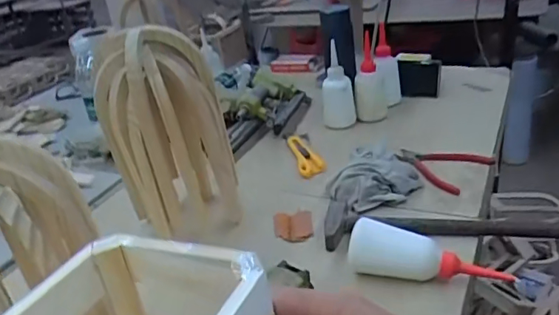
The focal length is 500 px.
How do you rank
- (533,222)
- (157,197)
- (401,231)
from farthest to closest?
(533,222) > (157,197) > (401,231)

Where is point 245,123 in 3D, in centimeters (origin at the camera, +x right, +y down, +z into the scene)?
(-7.0, -6.8, 100.9)

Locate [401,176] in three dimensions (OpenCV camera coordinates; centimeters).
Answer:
(17.7, 2.7, 72.1)

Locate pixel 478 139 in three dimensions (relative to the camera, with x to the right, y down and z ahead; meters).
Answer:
(0.422, -0.038, 1.051)

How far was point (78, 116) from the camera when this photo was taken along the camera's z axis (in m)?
1.220

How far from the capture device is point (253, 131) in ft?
3.297

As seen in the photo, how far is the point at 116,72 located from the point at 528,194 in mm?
1339

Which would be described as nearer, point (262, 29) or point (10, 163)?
point (10, 163)

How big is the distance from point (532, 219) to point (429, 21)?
65.8 centimetres

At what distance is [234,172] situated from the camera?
730 mm

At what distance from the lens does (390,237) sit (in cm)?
59.3

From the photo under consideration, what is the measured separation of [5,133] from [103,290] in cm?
104.7

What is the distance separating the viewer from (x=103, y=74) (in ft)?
2.077

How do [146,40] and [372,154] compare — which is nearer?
[146,40]

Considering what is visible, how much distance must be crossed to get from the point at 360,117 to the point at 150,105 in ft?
1.592

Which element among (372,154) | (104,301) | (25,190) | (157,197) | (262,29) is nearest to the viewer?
(104,301)

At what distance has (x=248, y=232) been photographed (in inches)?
27.25

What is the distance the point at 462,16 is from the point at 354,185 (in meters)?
0.874

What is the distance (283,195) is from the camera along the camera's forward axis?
75.7 cm

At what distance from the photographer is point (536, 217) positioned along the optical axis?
1443mm

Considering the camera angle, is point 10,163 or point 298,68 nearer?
point 10,163

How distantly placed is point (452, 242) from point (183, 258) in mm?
440

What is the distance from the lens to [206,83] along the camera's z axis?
670 millimetres
